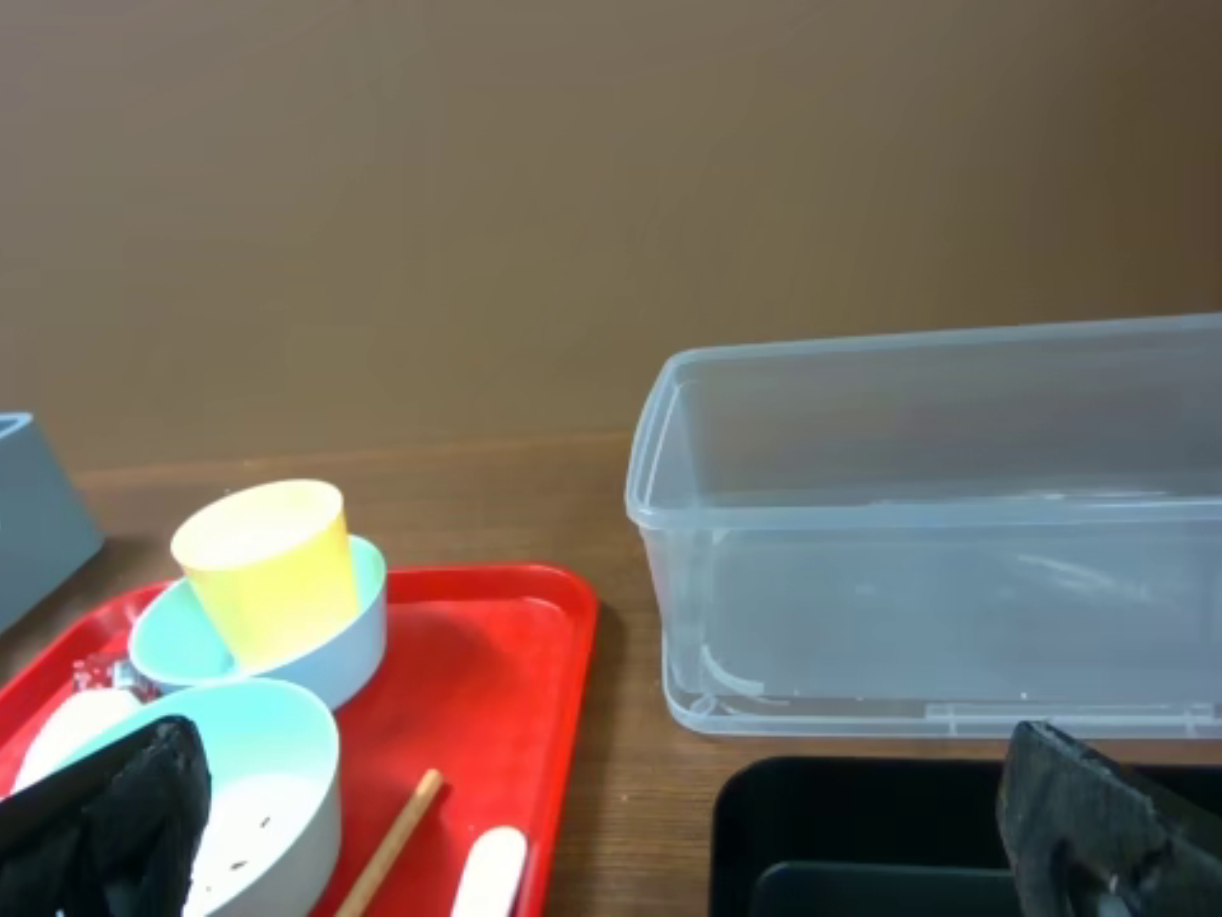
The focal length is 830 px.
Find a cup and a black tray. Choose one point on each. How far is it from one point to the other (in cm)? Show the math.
Cup: pixel (263, 546), depth ≈ 35.3 cm
Black tray: pixel (851, 836), depth ≈ 27.2 cm
Difference across the image ≈ 24.4 cm
Depth difference = 35.3 - 27.2 = 8.1 cm
Total distance = √(difference across the image² + depth difference²) = √(24.4² + 8.1²) = 25.7 cm
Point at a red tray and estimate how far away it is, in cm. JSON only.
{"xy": [467, 704], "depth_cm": 37.5}
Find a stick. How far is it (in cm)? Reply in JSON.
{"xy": [370, 880], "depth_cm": 28.9}
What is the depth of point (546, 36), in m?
0.517
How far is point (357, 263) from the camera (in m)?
0.601
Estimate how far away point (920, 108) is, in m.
0.510
